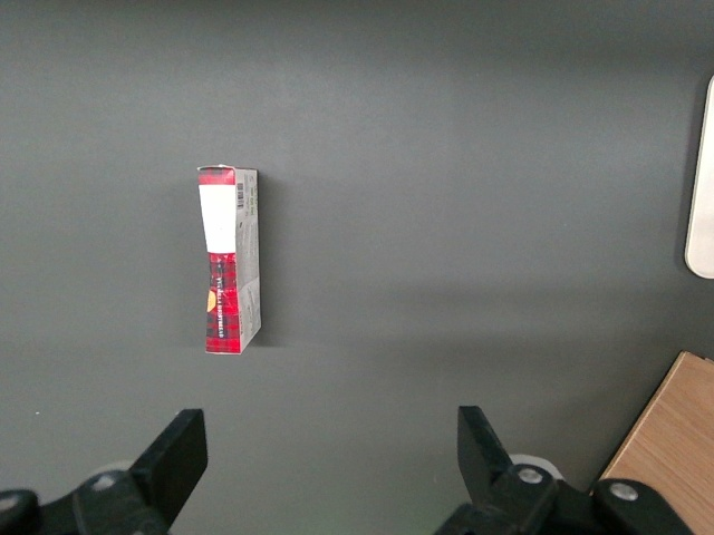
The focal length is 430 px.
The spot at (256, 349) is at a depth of 59 centimetres.
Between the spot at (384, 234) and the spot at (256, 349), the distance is 23 centimetres.
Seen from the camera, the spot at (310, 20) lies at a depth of 51 centimetres.
